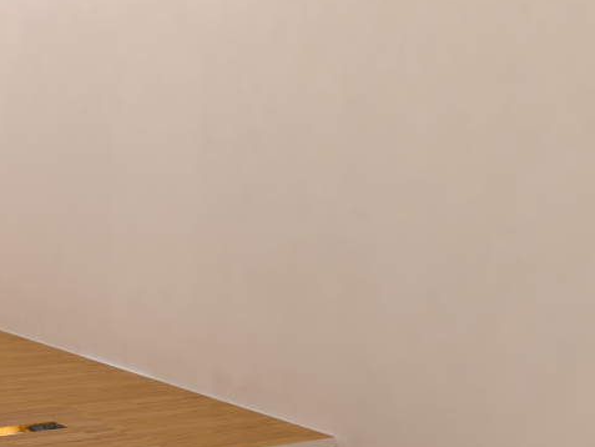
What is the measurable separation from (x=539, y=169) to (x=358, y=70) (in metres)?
0.98

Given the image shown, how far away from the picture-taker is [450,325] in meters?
4.04

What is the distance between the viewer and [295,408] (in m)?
4.69

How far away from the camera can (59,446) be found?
3.18 meters

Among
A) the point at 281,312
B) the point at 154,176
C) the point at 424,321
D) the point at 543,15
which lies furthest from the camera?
the point at 154,176

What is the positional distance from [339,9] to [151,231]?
5.42 feet

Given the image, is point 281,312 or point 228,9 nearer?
point 281,312

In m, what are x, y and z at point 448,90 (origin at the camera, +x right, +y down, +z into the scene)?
(0.55, -0.49, 4.06)

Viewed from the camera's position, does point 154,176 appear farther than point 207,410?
Yes

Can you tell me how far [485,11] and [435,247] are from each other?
2.86ft

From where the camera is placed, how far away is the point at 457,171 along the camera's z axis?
4028 mm

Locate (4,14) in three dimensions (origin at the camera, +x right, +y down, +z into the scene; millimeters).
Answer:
(-1837, -1309, 6837)

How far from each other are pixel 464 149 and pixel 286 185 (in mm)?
997

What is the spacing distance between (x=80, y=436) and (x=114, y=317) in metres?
2.52

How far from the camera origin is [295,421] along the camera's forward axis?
4.69 metres

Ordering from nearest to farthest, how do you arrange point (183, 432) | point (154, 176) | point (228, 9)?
1. point (183, 432)
2. point (228, 9)
3. point (154, 176)

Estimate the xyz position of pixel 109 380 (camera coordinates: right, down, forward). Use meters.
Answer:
(-0.92, 0.76, 5.40)

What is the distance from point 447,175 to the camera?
406 centimetres

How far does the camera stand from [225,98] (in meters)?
5.09

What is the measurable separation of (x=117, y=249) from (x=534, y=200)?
267 cm

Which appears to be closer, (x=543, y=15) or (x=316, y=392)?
(x=543, y=15)

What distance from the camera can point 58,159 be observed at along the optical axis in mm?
6286

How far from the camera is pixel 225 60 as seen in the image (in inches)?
201
